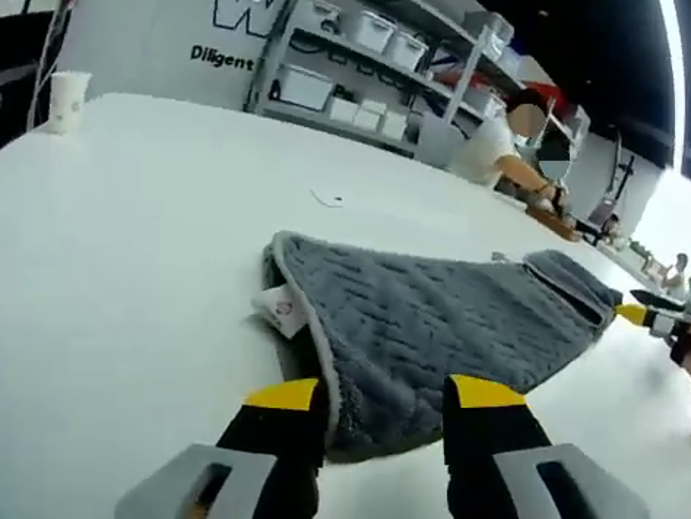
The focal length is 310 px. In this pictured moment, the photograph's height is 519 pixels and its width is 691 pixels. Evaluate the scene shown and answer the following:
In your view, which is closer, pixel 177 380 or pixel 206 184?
pixel 177 380

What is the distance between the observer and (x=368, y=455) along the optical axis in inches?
4.80

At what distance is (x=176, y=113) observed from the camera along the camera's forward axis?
0.556m

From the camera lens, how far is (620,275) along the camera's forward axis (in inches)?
38.77

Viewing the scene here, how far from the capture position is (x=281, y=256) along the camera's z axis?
0.626ft

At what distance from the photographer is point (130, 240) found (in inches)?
7.22

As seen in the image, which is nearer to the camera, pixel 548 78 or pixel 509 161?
pixel 509 161

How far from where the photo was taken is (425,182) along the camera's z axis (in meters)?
0.794

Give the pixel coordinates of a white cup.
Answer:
[67, 101]

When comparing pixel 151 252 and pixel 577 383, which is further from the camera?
pixel 577 383

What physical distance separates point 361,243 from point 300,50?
2505 mm

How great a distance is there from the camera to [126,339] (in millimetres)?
122

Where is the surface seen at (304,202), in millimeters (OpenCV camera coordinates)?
(-49, -67, 360)

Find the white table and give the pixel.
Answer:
(82,259)

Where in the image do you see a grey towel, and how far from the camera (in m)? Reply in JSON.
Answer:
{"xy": [447, 325], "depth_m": 0.212}

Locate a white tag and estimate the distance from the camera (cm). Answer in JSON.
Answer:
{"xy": [279, 310], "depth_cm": 16.0}

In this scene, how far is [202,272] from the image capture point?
19.0 centimetres

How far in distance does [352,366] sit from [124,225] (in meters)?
0.196

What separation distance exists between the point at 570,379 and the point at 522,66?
460.0 cm

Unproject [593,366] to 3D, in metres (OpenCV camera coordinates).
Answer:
(0.275, 0.127, 0.250)

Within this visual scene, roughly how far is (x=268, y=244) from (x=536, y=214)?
4.415ft
